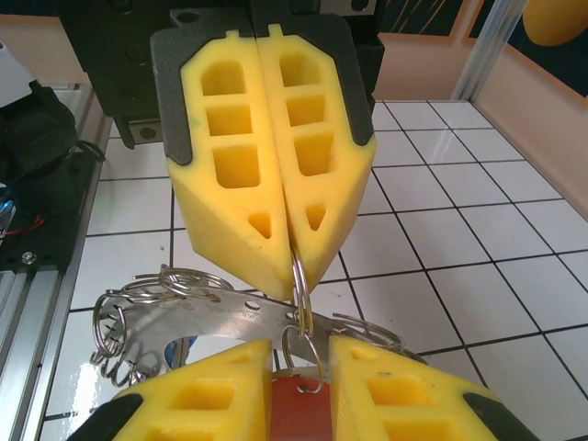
how far should the hand go to the side and up or down to be in front of the red key @ 299,410
I need it in cm. Roughly is fine. Number only. Count right and up as positive.
Answer:
(0, -3)
How far does the hand have to reach forward to get level with the flat metal plate @ 243,317? I need it in cm. Roughly is fine. Number only.
Answer:
2
What is the lateral distance, with direction, from the gripper tips to the flat metal plate @ 243,317? I need it in cm. Roughly is fine. Number only. Use signs: + is right.
Answer:
-2
